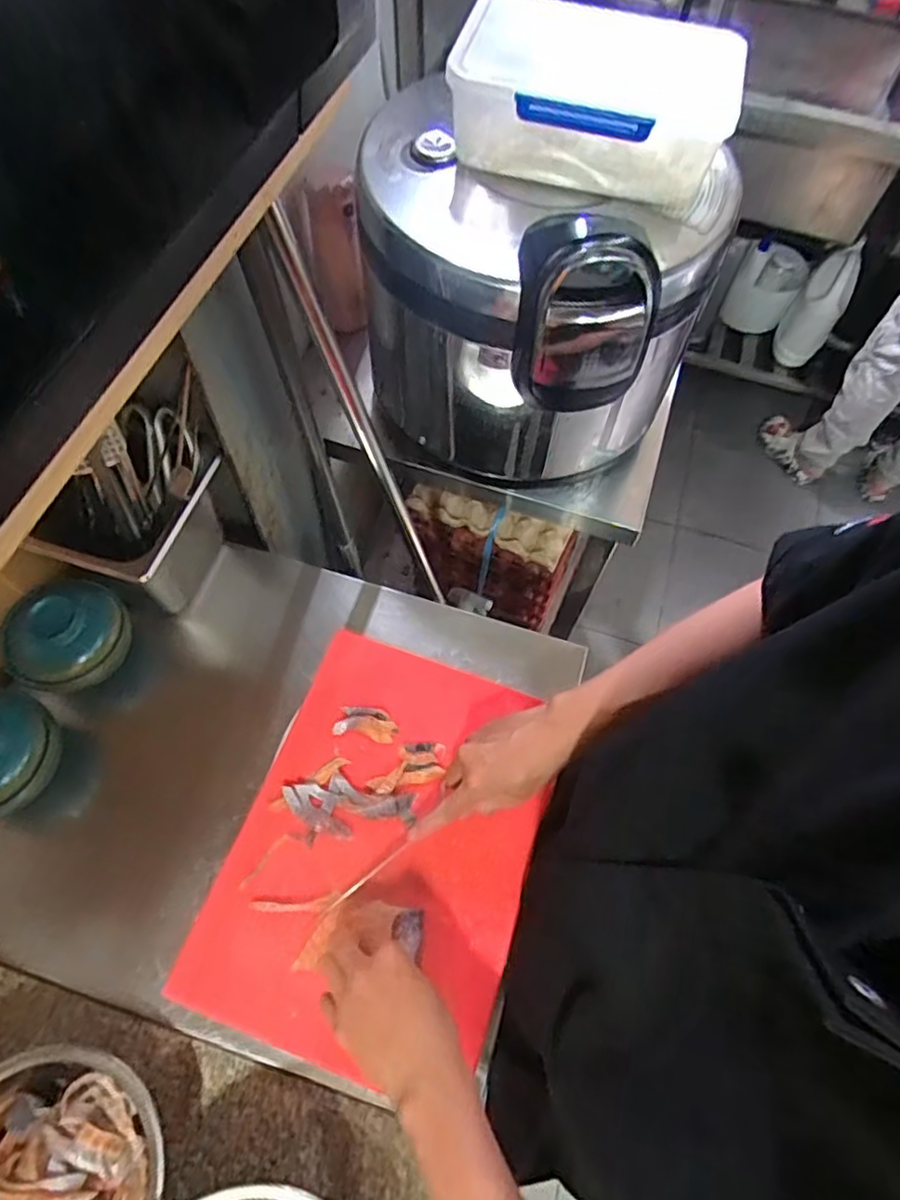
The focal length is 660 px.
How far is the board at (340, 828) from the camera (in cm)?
64.5
